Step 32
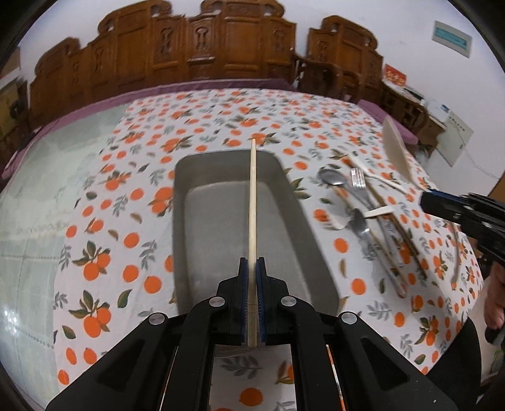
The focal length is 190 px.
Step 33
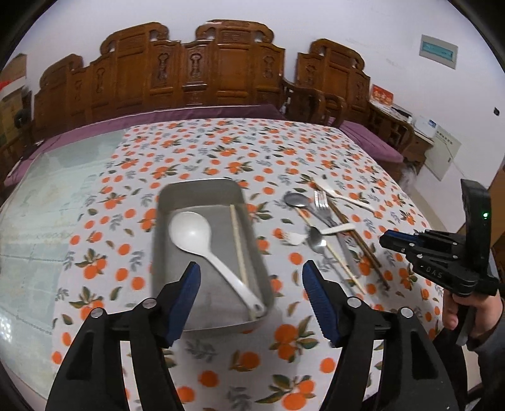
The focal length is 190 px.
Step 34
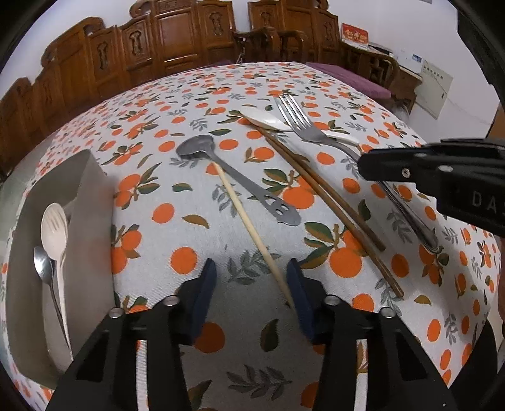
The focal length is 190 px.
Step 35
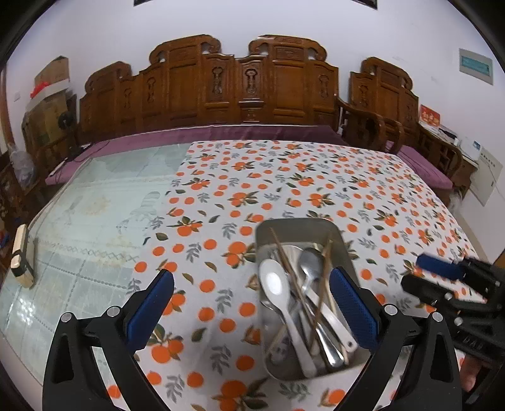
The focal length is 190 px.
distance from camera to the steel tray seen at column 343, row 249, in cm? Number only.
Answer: 24.3
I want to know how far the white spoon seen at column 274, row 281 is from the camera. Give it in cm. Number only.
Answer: 23.0
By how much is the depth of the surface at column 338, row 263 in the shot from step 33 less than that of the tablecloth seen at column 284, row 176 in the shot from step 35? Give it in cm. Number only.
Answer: 18.8
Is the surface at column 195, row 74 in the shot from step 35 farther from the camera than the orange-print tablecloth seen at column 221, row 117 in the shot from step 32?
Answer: yes
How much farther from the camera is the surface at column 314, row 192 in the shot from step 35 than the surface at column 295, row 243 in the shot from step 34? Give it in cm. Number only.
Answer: 27.8
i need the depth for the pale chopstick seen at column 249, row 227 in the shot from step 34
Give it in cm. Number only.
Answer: 14.8
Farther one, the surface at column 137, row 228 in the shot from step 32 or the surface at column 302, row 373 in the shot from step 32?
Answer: surface at column 137, row 228 in the shot from step 32
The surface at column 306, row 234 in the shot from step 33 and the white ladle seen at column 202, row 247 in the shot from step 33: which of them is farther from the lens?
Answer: surface at column 306, row 234 in the shot from step 33
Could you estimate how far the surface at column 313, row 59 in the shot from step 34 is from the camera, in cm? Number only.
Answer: 99.5
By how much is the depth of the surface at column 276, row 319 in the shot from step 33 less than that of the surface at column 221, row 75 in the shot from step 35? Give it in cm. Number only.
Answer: 81.5
